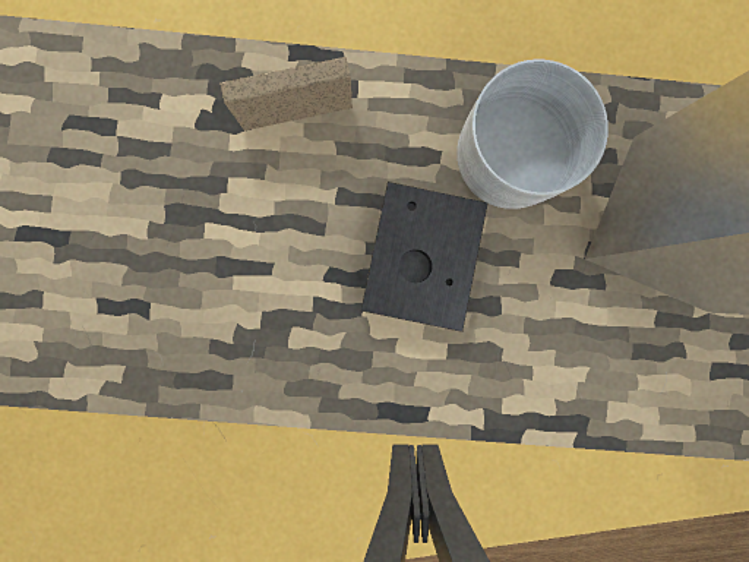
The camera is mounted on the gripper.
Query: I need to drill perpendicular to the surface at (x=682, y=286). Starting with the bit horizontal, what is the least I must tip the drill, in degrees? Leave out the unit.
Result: 0
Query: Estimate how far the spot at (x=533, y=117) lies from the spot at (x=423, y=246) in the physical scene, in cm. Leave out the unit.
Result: 12.0
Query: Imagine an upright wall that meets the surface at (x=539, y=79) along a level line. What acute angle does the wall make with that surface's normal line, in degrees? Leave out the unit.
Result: 89
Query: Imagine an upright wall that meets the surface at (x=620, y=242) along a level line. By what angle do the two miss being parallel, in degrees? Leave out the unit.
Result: 0
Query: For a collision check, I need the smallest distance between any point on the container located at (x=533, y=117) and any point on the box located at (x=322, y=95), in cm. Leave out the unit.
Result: 7.4
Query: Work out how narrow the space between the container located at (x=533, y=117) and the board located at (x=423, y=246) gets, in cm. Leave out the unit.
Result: 0.5
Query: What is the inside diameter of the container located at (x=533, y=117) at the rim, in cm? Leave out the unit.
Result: 7.6
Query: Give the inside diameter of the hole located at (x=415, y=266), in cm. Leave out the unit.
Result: 2.1
